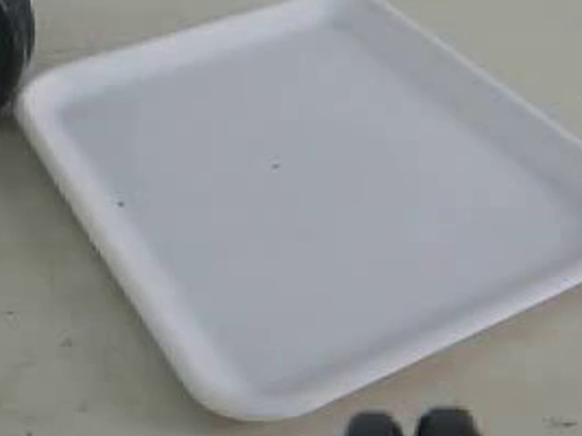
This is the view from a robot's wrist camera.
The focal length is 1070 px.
Of the spot at column 168, row 153 and the spot at column 131, row 404, the camera is closer to the spot at column 131, row 404.
The camera sees the spot at column 450, row 68 at a depth of 50.9 centimeters.
Relative to the camera, the spot at column 232, row 195 sits at a depth of 45.3 centimeters.
The spot at column 103, row 236 and the spot at column 450, row 68 sit about 18.6 centimeters from each other.
The distance from the camera to the spot at column 103, row 236 is 43.0 centimeters.
The range from the camera to the spot at column 358, row 99 is 50.6 centimeters.
